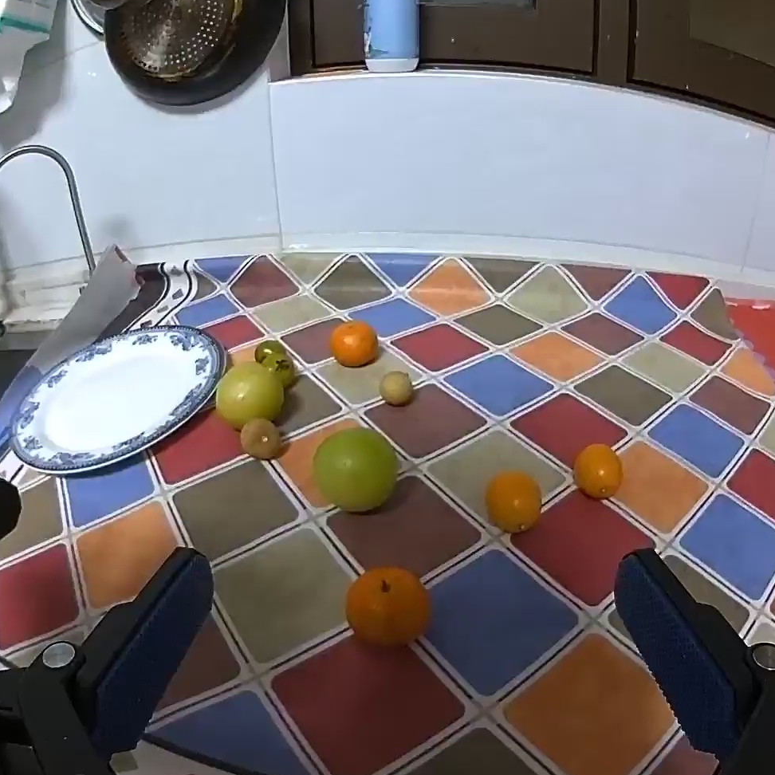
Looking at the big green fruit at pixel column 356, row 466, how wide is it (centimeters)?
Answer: roughly 4.9cm
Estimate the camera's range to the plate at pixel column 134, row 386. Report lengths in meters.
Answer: Somewhere near 0.402m.
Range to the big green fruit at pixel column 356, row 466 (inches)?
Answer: It's roughly 10.8in from the lens.
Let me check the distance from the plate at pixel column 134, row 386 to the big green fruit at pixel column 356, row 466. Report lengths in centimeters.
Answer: Just about 26.3cm.
